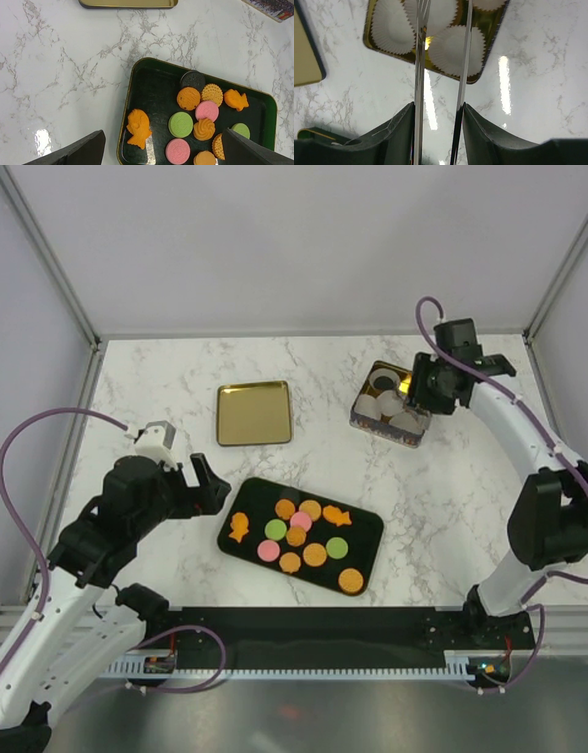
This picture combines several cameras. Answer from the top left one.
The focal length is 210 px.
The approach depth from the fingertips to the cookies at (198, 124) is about 5 inches.
